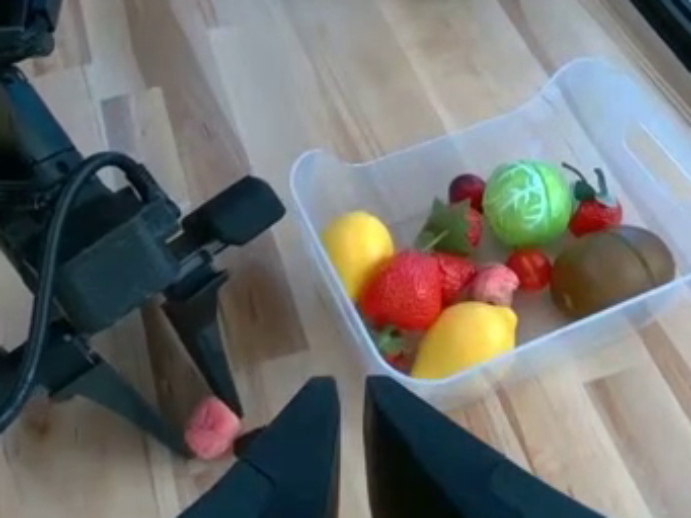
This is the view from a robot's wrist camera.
- Note to self: check how much farther point (96,59) is from the camera than the strawberry @ (404,290).
- Approximately 13.5 cm
- Note to self: check how much farther the tupperware @ (647,166) is from the camera than point (560,191).
- Approximately 6.8 cm
- Note to self: check how much farther point (400,126) is from the camera than point (448,504).
- Approximately 39.5 cm
- Note to self: check how much farther point (655,110) is from the camera than point (88,490).
- Approximately 15.3 cm
